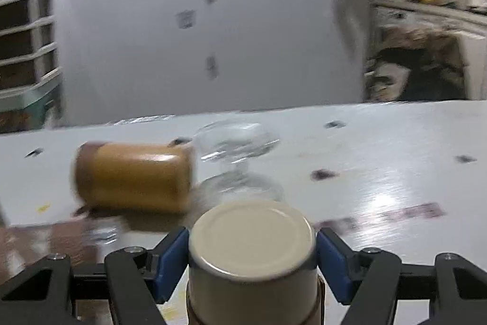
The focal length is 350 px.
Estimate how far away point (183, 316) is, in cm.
24.8
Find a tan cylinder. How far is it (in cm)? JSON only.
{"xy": [134, 178], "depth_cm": 33.8}
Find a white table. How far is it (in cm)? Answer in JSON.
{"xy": [420, 185], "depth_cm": 41.0}
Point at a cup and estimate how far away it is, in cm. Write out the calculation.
Location: (253, 261)
Edges: (189, 266), (316, 266)
Span in pixels = 316 - 189 = 127 px
Actual span ~ 4.5 cm
Depth = focal length * actual span / span in pixels = 350 * 4.5 / 127 = 12.4 cm
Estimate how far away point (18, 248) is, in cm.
20.4
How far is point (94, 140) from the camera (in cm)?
54.8
